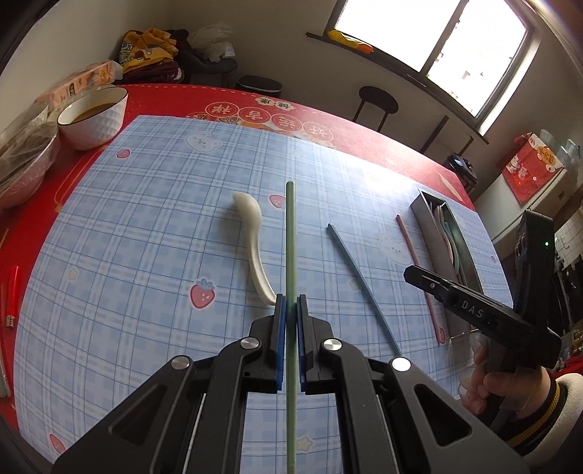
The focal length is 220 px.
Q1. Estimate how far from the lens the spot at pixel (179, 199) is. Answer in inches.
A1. 10.0

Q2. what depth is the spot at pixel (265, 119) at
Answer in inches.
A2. 16.7

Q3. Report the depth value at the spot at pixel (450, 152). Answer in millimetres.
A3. 1306

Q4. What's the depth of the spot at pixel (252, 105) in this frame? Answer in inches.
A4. 17.7

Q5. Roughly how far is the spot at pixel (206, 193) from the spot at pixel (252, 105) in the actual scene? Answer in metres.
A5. 0.310

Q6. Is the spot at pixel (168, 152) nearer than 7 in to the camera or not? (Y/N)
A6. N.

